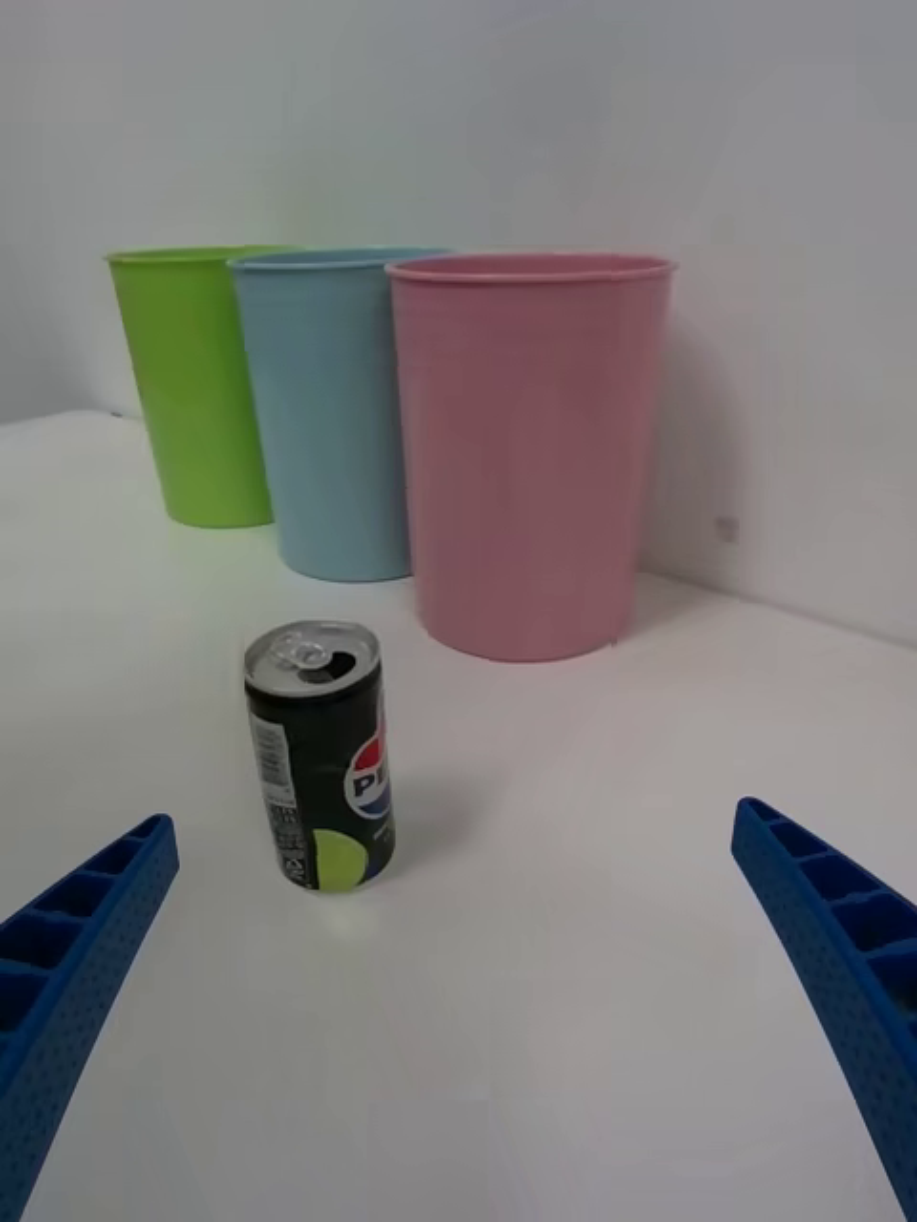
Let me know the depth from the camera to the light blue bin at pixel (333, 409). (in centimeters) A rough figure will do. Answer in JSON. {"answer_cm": 51}
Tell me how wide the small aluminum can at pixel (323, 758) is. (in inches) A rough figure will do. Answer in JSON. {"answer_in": 2}
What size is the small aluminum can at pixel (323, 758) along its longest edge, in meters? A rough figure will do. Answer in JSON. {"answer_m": 0.11}
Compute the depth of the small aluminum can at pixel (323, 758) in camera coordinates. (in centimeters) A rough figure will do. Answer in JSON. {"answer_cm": 28}
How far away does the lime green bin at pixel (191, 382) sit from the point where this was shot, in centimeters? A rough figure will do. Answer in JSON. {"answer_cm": 61}
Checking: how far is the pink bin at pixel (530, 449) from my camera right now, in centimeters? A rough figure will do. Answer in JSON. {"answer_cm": 40}
